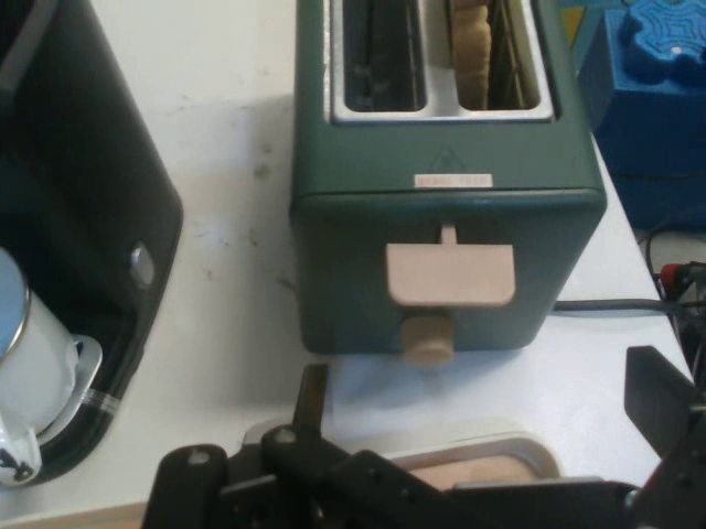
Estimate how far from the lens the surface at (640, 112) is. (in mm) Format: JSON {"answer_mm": 856}
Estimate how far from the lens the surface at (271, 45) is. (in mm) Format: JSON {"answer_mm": 523}
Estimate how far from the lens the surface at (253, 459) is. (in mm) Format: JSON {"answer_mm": 129}
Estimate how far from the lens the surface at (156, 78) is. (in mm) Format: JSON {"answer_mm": 502}
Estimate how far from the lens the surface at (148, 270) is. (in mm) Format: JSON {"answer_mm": 378}
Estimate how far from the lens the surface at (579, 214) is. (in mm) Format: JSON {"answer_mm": 265}
